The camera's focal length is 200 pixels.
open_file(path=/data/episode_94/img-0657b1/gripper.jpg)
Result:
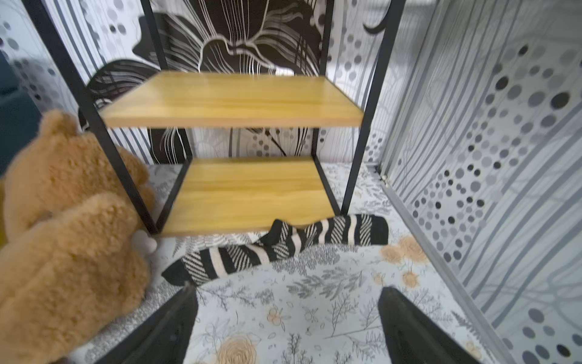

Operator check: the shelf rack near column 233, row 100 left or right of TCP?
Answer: left
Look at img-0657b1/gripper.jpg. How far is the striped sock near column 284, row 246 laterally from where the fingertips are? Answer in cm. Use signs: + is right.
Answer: -0.8
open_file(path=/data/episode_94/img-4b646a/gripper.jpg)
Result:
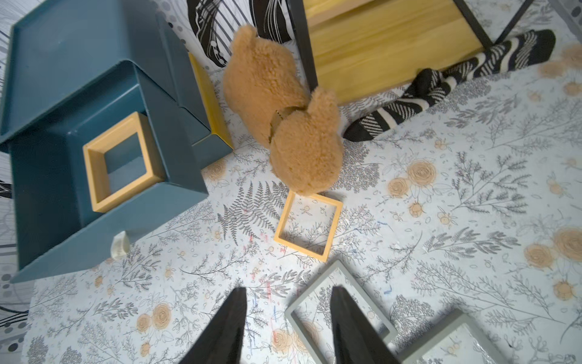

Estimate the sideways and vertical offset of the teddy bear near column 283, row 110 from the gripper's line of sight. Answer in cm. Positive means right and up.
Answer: -0.9, 4.3
